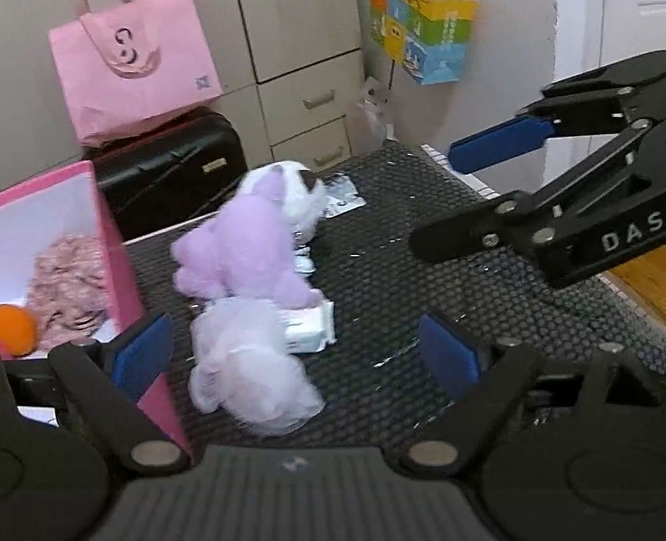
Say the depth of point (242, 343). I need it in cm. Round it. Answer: around 27 centimeters
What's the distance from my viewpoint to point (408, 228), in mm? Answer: around 406 millimeters
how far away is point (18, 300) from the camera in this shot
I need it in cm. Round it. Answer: around 36 centimeters
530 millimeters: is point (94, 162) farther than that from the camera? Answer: yep
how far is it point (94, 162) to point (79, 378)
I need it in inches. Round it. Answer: around 37 inches
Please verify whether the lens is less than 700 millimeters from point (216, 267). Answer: yep
